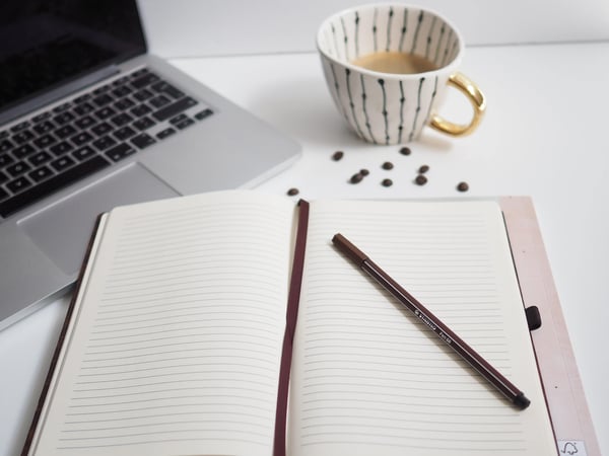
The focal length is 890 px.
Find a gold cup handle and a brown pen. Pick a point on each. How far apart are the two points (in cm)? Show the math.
Gold cup handle: at (472, 98), depth ≈ 63.4 cm
Brown pen: at (433, 322), depth ≈ 52.6 cm
Difference across the image ≈ 15.4 cm
Depth difference = 63.4 − 52.6 = 10.8 cm
Distance = √(difference across the image² + depth difference²) = √(15.4² + 10.8²) = 18.8 cm
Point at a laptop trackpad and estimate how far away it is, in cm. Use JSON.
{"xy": [83, 212], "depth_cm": 61.9}
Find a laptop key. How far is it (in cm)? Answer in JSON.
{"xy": [174, 108], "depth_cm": 69.4}
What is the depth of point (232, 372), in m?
0.510
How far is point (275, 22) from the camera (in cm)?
76.7
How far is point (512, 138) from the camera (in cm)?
68.0
